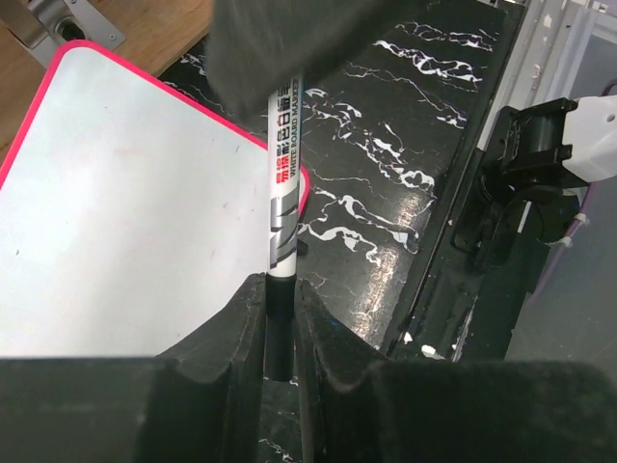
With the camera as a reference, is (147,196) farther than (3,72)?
No

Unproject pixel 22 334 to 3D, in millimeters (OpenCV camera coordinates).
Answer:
(-236, 85, 327)

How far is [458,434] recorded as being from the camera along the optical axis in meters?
0.031

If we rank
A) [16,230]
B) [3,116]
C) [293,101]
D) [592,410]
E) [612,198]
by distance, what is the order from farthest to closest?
1. [612,198]
2. [3,116]
3. [16,230]
4. [293,101]
5. [592,410]

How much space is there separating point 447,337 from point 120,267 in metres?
0.373

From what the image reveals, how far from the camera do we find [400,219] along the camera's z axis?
1.708 feet

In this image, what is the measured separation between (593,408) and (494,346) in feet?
1.722

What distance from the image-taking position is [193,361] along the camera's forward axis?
0.074 meters

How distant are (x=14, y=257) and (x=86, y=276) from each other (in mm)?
56

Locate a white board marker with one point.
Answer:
(285, 183)

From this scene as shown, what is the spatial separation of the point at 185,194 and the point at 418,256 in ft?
0.939

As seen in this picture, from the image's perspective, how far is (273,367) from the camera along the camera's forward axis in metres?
0.146

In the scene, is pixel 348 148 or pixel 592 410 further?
pixel 348 148

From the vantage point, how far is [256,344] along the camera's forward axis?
3.87 inches

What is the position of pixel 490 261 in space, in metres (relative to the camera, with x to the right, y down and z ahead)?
(0.219, 0.037, 0.514)

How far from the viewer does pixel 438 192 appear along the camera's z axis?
0.530m

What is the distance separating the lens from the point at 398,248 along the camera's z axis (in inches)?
20.25

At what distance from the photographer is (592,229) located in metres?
0.537
